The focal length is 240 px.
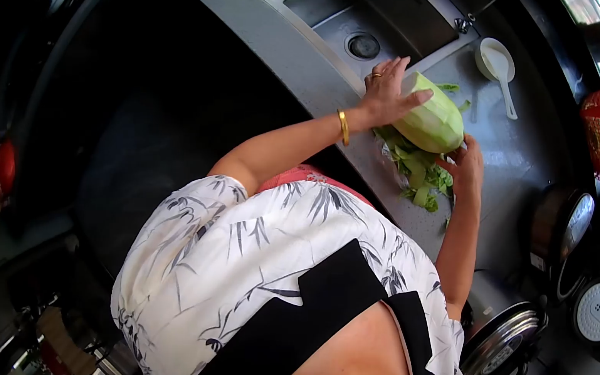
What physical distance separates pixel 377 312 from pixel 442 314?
0.107 metres

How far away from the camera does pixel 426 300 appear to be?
222 mm

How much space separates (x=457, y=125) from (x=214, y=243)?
411 mm

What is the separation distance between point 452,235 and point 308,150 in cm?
27.6

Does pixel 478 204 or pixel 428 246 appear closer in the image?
pixel 478 204

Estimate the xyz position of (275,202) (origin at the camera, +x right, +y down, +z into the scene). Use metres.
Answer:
(-0.024, 0.014, 0.223)

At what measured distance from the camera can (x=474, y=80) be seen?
422mm

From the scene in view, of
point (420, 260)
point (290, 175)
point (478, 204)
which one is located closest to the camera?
point (420, 260)

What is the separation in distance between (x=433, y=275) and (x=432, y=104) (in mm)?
273

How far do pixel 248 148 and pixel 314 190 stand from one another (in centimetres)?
12.2

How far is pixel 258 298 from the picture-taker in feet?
0.479

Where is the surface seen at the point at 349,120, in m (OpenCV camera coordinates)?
(0.069, -0.096, 0.325)

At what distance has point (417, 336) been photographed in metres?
0.174

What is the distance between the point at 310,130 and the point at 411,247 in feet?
0.663

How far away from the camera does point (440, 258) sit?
0.352 metres

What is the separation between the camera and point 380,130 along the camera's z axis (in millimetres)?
460

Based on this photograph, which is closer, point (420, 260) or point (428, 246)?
point (420, 260)

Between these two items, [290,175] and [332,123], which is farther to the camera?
[290,175]

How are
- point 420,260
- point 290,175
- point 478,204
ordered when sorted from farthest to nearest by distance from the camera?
point 290,175
point 478,204
point 420,260

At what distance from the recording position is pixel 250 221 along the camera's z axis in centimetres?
19.4

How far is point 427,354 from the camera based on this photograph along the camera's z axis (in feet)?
0.544

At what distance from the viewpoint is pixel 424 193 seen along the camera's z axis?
45.3 centimetres

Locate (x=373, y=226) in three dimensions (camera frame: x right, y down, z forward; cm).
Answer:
(7.4, 3.9, 23.1)
